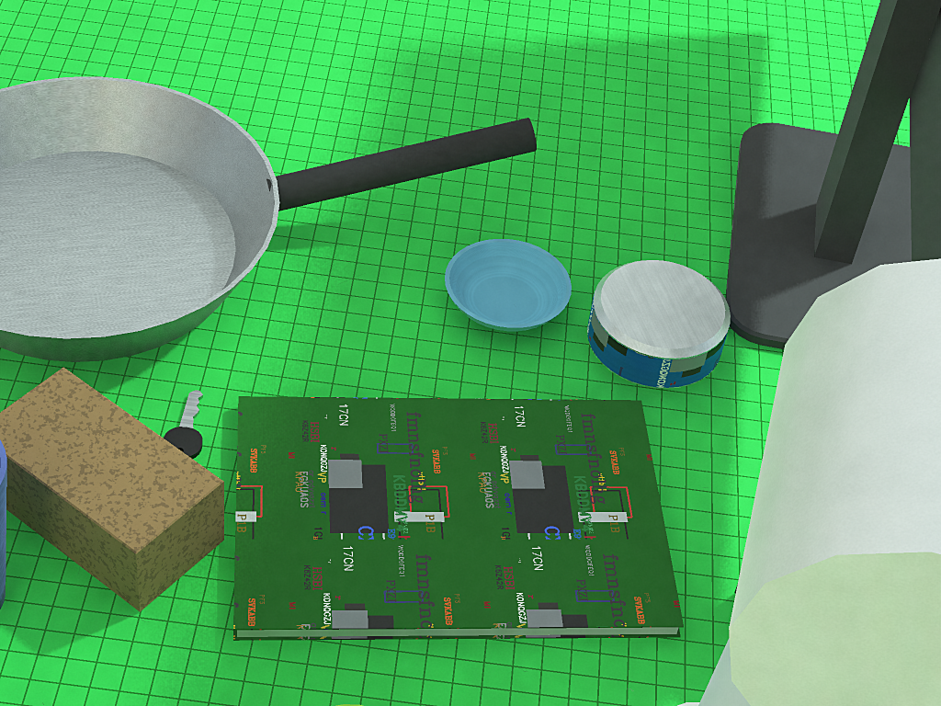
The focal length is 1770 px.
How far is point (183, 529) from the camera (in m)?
0.925
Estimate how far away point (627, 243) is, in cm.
117.2
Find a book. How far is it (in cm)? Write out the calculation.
Position in the image: (448, 520)
Edges: (236, 518), (663, 518)
Size in pixels = 663 - 236 = 427 px
Real size ~ 23.8 cm
Distance = focal length * real size / size in pixels = 1770 * 23.8 / 427 = 98.7 cm
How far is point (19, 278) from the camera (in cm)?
108.9
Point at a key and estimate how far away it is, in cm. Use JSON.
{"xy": [186, 428], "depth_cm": 102.0}
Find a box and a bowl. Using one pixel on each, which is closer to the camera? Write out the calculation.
Box: at (107, 489), depth ~ 92.3 cm
Bowl: at (507, 284), depth ~ 112.8 cm
Depths: 92.3 < 112.8
Closer: box
